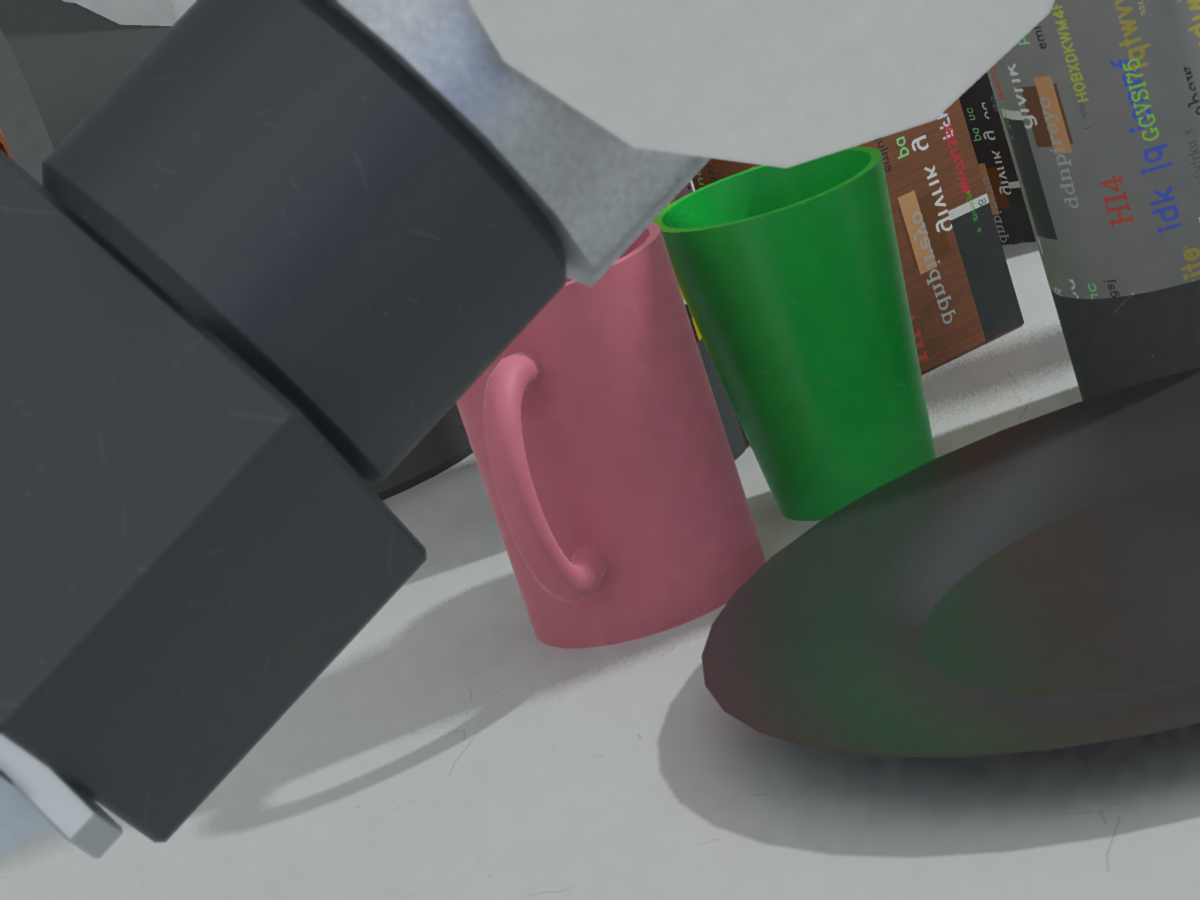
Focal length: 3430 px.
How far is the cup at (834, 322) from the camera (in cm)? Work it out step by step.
Physical size ≈ 5.8 cm
Opposite edges: (717, 371), (906, 293)
Apparent size = √((906 - 717)² + (371 - 293)²) = 204 px
Depth = focal length × physical size / apparent size = 3430 × 5.8 / 204 = 97.5 cm
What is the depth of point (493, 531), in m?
1.08
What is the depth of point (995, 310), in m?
1.10
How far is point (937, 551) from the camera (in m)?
0.90
